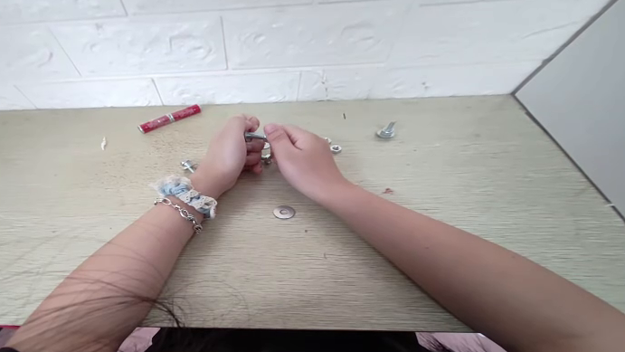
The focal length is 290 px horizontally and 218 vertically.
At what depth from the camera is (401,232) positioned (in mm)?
261

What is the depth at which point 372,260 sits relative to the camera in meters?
0.284

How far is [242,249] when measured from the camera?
0.270 meters

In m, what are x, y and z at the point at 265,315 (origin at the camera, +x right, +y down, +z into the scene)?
(-0.036, 0.157, 0.223)

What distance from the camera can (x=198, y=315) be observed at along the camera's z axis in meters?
0.211

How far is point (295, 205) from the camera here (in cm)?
32.4

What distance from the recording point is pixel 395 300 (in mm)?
257

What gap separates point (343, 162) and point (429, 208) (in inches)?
4.61

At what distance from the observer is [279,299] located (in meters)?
0.236

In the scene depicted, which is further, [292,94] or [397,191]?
[292,94]

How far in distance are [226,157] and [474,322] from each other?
277 mm

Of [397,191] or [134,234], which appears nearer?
[134,234]

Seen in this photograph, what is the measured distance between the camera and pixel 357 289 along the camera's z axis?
10.15 inches

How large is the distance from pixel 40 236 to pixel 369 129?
17.33 inches

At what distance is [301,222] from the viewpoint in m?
0.307

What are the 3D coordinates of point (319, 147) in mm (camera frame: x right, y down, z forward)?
(4, -35, 307)

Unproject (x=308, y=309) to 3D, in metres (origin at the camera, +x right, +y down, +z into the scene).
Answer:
(0.000, 0.152, 0.234)

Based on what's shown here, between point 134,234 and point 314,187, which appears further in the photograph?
point 314,187

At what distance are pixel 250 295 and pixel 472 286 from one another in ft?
0.557

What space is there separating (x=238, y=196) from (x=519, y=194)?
0.306 meters

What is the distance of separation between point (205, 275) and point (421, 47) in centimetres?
43.2
